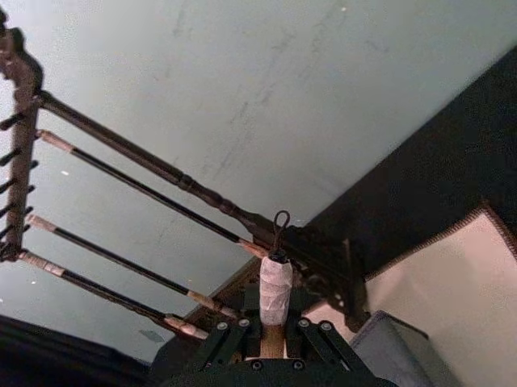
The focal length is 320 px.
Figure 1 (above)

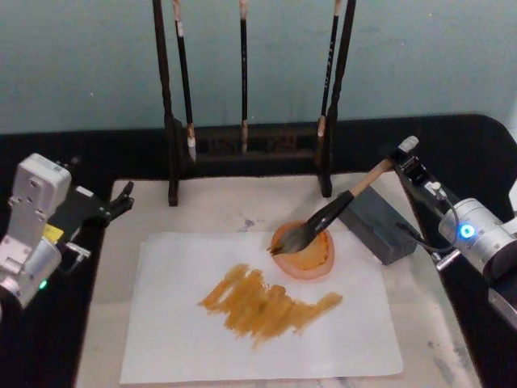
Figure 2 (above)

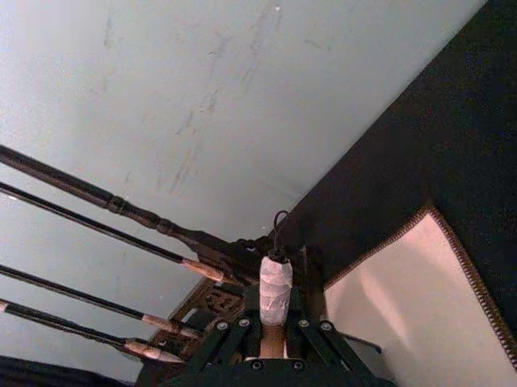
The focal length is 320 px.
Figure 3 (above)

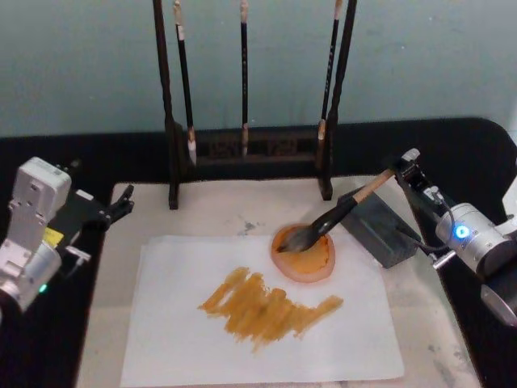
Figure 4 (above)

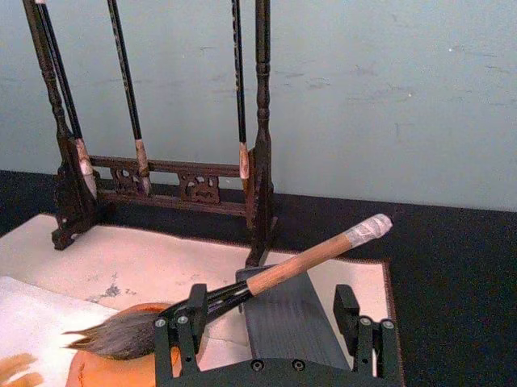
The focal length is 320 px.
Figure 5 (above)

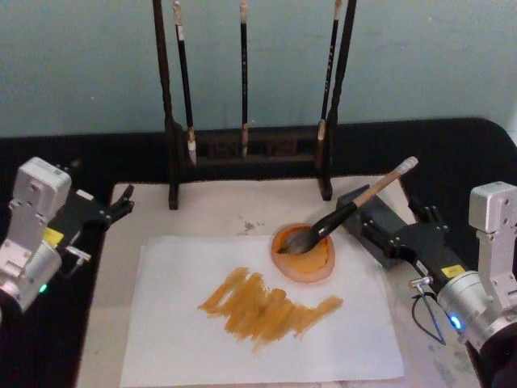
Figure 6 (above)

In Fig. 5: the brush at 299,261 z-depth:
0.236 metres
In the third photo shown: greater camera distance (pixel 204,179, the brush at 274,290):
pixel 204,179
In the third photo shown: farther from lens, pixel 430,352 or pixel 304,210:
pixel 304,210
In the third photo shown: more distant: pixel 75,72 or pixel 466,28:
pixel 75,72
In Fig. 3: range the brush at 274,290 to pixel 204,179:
0.316 metres
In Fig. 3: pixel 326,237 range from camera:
0.344 metres
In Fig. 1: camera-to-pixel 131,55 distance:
0.364 metres
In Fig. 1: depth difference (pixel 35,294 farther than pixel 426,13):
0.508 metres
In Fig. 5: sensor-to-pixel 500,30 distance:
0.354 metres
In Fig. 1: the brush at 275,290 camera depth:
0.132 metres
